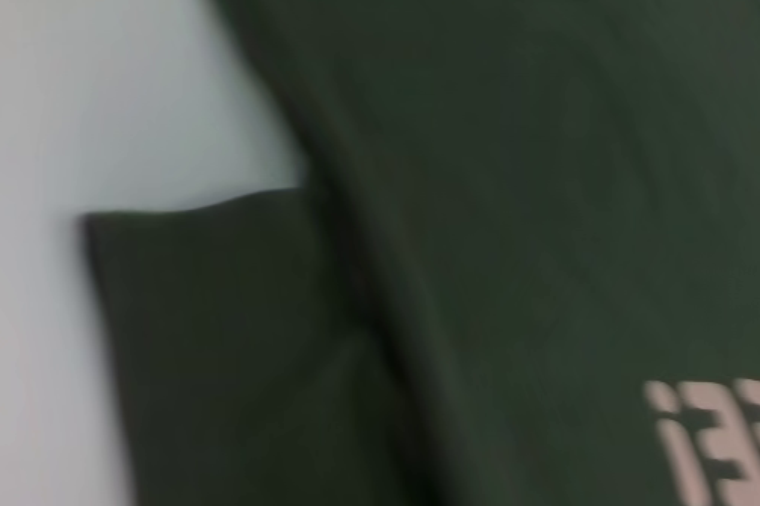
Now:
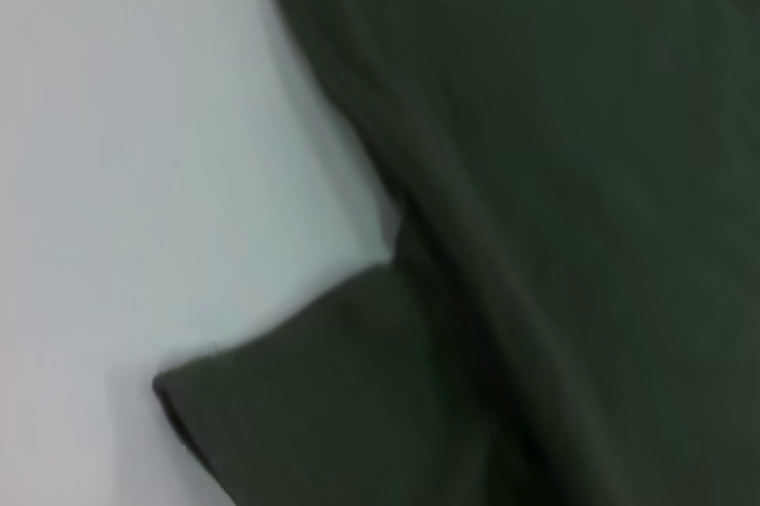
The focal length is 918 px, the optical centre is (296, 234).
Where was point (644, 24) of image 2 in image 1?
[504, 56]
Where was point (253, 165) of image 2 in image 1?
[172, 91]
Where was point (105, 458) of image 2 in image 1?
[18, 305]
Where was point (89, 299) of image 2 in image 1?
[15, 170]
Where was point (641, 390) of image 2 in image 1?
[483, 335]
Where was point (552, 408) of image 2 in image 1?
[411, 335]
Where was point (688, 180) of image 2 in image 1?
[531, 182]
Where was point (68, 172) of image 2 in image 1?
[5, 60]
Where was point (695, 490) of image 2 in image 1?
[521, 421]
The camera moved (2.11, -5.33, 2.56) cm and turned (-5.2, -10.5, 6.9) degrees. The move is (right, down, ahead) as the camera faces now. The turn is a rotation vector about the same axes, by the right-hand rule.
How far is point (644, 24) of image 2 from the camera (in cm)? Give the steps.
Match in image 1: (504, 56)
Lens distortion: small
Corrected for the turn = (504, 56) rotated by (5.2, 10.5, -6.9) degrees = (667, -83)
Shift in y = -83 - 24 = -107 px
Pixels from centre = -83 - 234 = -317 px
Depth = (focal length * move down - pixels from centre * move ahead) / shift = (918 * (-5.33) - (-317) * 2.56) / (-107) = (-4892.94 - (-811.52)) / (-107) = -4081.42 / (-107) = 38.1 cm
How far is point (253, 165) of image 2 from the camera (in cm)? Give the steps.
Match in image 1: (172, 91)
Lens distortion: small
Corrected for the turn = (172, 91) rotated by (5.2, 10.5, -6.9) degrees = (319, 12)
Shift in y = 12 - 165 = -153 px
Pixels from centre = 12 - 234 = -222 px
Depth = (focal length * move down - pixels from centre * move ahead) / shift = (918 * (-5.33) - (-222) * 2.56) / (-153) = (-4892.94 - (-568.32)) / (-153) = -4324.62 / (-153) = 28.3 cm
